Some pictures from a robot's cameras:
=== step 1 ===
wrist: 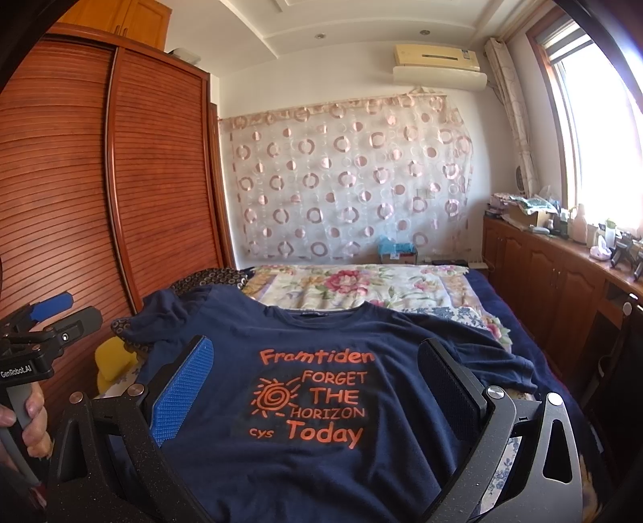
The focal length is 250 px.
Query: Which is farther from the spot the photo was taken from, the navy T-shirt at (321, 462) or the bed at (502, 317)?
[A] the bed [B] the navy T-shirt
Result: A
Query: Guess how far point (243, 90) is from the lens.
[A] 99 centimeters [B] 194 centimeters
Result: B
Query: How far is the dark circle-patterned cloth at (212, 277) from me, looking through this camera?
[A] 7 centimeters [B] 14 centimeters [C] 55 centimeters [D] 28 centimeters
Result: C
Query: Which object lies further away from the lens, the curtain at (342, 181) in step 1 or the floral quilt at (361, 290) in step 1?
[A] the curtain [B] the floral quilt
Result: A
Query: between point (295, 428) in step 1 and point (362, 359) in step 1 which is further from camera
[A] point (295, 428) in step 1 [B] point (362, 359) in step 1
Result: B
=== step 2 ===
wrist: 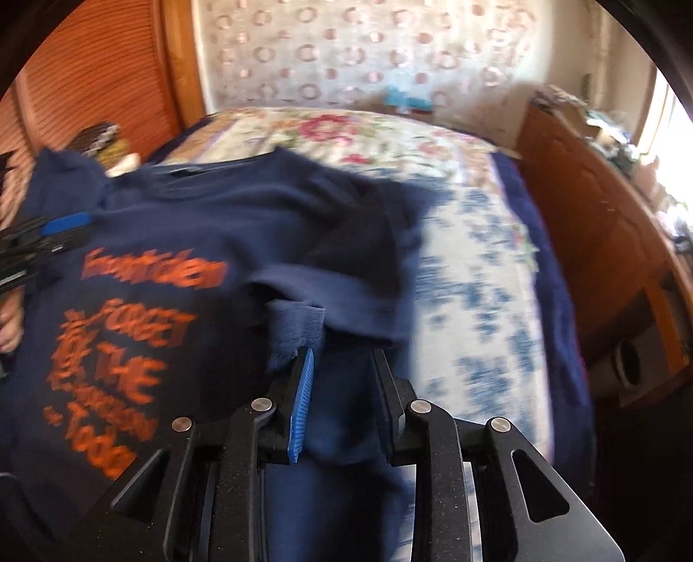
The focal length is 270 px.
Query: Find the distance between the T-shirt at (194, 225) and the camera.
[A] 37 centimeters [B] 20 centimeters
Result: B
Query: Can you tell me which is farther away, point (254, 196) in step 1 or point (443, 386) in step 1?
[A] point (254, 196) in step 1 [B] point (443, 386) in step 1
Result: A
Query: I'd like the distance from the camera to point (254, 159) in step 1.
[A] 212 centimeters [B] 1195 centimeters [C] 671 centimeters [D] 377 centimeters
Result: A
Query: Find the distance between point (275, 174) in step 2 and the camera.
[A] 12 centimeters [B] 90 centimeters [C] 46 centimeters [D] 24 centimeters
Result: D
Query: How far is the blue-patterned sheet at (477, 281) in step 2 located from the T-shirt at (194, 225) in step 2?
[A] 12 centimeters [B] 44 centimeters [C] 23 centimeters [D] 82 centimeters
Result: C
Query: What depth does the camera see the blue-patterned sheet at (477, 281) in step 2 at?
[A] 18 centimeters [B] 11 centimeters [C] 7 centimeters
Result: A
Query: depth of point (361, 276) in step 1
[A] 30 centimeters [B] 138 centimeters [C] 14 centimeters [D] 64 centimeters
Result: B
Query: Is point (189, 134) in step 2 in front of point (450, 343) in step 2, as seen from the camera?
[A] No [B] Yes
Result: A
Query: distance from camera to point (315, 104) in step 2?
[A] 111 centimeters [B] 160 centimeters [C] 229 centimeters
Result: B
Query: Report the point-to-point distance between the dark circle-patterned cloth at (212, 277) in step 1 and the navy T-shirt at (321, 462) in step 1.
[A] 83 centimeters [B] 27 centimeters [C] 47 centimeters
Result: C
